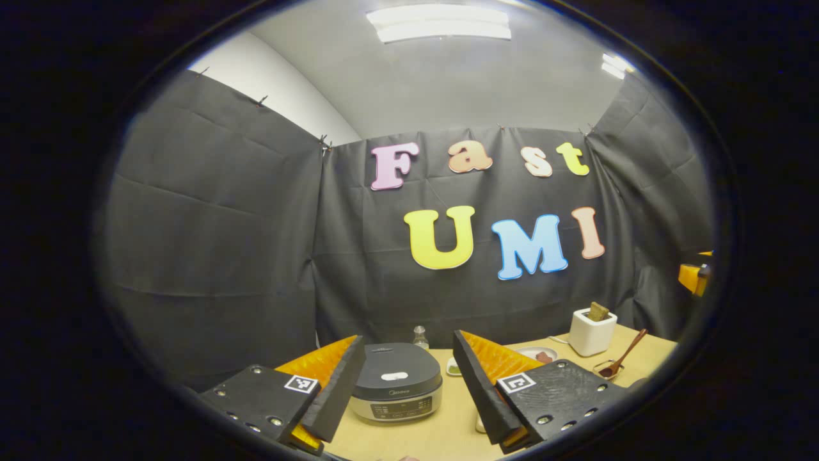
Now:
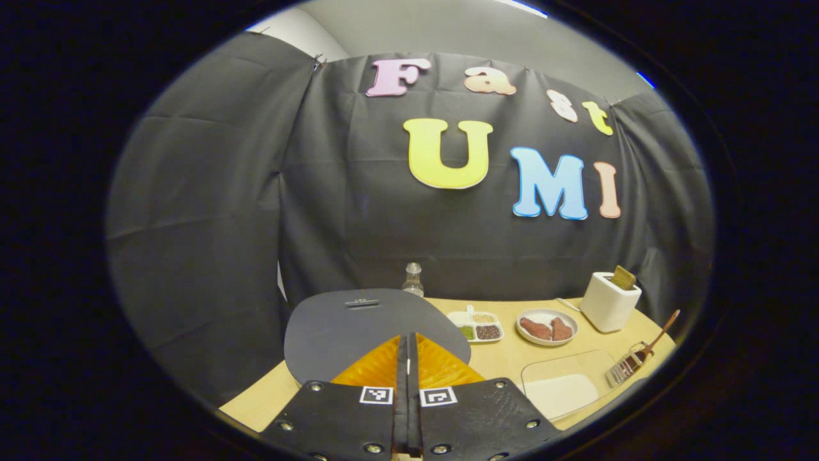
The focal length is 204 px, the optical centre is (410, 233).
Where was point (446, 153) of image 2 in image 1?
[439, 240]
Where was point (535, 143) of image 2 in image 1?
[513, 211]
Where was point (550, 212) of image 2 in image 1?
[531, 271]
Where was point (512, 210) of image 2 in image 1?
[498, 277]
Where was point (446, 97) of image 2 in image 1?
[435, 184]
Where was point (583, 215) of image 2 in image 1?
[564, 265]
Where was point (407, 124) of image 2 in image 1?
[406, 217]
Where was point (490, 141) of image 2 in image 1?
[473, 221]
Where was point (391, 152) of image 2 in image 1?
[397, 243]
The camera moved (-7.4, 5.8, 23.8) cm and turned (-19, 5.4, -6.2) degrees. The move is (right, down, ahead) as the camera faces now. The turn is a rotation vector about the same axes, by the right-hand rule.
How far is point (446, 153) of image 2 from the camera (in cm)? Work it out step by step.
In image 1: (439, 240)
Lens distortion: too large to triangulate
Depth by eye ≈ 70.7 cm
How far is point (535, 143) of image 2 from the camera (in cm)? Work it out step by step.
In image 1: (513, 211)
Lens distortion: too large to triangulate
Depth by eye ≈ 65.9 cm
